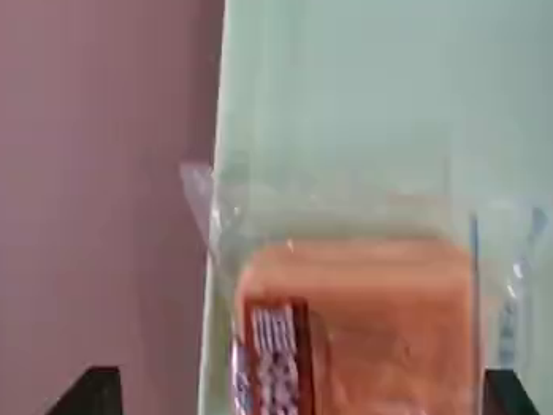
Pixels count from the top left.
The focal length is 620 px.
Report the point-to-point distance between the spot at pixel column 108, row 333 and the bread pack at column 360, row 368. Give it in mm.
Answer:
108 mm
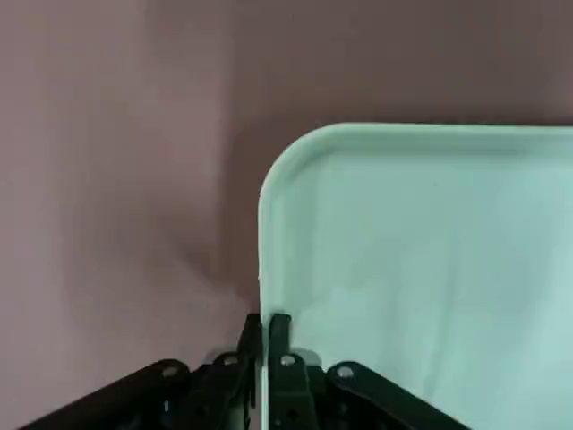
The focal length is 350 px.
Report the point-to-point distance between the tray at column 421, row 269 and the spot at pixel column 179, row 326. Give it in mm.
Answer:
113 mm
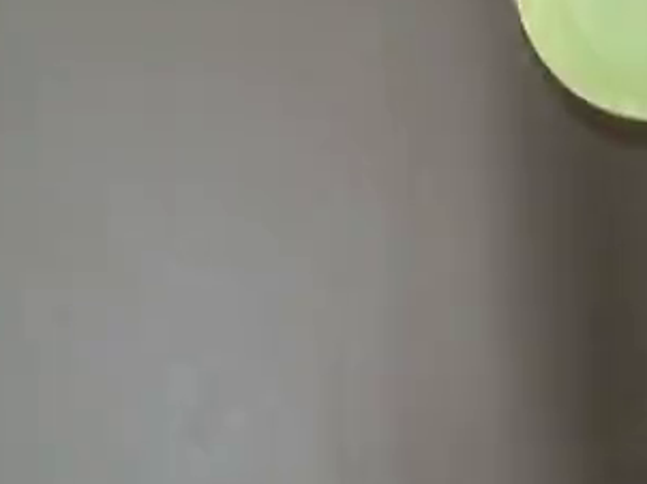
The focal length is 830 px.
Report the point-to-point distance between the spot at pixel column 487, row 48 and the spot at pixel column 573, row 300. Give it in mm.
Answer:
174 mm
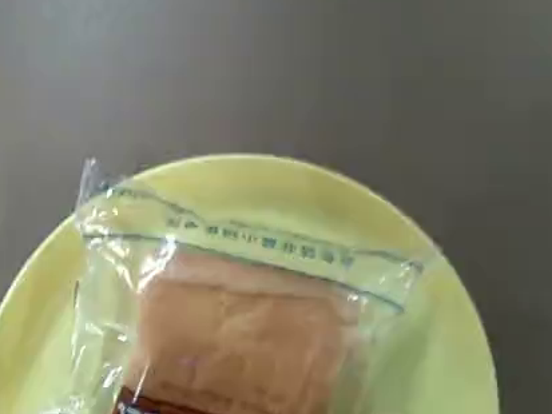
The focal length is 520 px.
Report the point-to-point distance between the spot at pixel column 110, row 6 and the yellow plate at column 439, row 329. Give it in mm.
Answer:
193 mm
